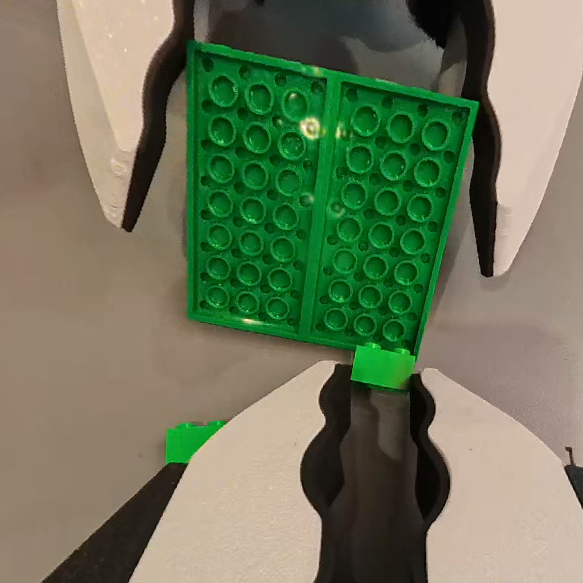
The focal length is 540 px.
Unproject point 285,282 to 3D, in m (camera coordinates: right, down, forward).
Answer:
(0.000, -0.001, 0.149)

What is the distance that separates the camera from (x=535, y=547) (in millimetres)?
67

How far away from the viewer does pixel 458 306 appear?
0.521 ft

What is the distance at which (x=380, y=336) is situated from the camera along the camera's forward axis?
0.487 feet

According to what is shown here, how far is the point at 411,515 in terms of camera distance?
0.427ft

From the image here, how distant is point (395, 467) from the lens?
0.14 metres

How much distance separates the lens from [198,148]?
0.469ft

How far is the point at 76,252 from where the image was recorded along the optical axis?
178 millimetres

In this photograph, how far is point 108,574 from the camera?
0.07 metres

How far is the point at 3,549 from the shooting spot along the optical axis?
13.6cm
